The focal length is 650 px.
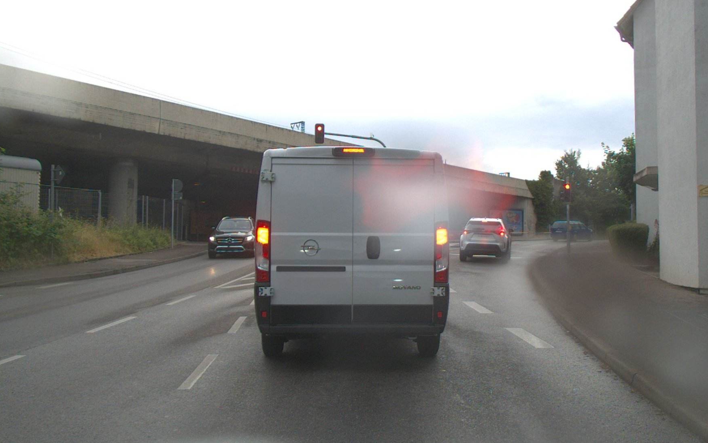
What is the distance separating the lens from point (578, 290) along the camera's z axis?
12891mm

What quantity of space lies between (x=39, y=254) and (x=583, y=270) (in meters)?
15.5

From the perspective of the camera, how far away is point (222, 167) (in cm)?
4150

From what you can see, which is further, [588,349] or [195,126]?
[195,126]

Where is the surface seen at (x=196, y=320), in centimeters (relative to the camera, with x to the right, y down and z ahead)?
(-236, 142, 992)

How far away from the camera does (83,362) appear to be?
7.18m

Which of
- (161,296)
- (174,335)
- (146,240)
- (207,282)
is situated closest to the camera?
(174,335)

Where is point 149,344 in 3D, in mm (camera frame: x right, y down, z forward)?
(-2523, 1449, 8168)

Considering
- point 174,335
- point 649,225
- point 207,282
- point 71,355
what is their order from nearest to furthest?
point 71,355 → point 174,335 → point 207,282 → point 649,225

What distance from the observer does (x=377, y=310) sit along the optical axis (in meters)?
6.68

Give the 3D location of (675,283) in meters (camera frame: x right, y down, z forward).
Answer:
(6.87, 1.26, 13.83)

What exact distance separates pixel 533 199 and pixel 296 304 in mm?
69326

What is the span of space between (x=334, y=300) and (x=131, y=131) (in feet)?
101

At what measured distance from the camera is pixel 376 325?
659 centimetres

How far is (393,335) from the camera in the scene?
24.4 ft

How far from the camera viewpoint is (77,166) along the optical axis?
42.8 meters

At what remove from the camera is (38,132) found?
107 feet

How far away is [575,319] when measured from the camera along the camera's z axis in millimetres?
9519

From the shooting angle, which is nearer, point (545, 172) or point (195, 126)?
point (195, 126)

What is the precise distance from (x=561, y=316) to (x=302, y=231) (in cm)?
551

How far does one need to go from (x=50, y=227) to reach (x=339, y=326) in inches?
737

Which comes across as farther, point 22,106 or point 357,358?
point 22,106

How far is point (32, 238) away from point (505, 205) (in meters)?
58.6
